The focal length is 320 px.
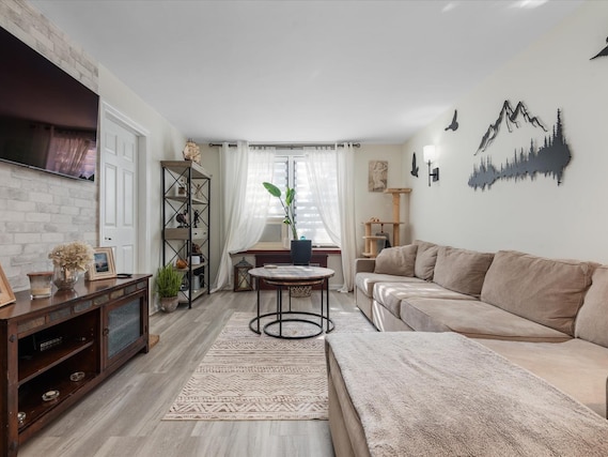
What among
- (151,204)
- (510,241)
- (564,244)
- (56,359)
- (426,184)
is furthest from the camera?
(426,184)

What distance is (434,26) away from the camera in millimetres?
2306

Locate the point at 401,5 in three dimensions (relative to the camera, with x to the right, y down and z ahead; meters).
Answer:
(0.61, -1.41, 2.08)

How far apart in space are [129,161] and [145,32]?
5.16 feet

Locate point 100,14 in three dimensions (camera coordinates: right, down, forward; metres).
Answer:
(-1.34, -1.41, 2.07)

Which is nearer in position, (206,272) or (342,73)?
(342,73)

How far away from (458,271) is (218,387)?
7.27ft

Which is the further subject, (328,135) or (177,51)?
(328,135)

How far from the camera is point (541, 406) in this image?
3.30 ft

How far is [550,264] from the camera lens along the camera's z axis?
210 cm

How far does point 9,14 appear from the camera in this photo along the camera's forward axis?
180 cm

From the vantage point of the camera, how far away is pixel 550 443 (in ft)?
2.76

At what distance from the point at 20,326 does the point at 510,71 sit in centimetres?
373

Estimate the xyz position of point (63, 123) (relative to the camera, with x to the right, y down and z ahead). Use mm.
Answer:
(-1671, -727, 2171)

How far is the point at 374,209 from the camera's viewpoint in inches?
214

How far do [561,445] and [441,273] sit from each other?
2543 mm

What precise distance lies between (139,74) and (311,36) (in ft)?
5.42

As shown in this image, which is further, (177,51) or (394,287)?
(394,287)

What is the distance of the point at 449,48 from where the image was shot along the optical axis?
8.53 feet

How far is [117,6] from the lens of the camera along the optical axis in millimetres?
2006

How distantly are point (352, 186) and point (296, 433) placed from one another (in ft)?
13.4

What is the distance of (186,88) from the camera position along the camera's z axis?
3.21 m

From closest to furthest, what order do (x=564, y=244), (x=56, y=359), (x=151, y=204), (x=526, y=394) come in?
(x=526, y=394) < (x=56, y=359) < (x=564, y=244) < (x=151, y=204)
